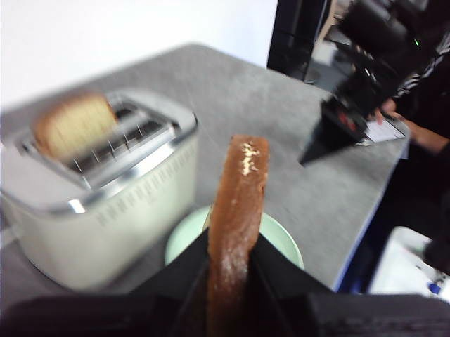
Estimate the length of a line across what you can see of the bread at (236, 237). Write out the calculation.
Real span ≈ 1.6 cm
Edges: (208, 232), (256, 241)
Apparent span = √((256 − 208)² + (241 − 232)²) = 49 px
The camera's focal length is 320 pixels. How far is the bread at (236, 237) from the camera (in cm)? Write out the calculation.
Distance from the camera = focal length × real span / apparent span = 320 × 1.6 / 49 = 10.4 cm
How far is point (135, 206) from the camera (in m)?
0.387
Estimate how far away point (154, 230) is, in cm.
46.3
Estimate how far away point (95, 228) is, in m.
0.348
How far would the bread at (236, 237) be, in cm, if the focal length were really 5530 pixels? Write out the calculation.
Distance from the camera = focal length × real span / apparent span = 5530 × 1.6 / 49 = 180.6 cm
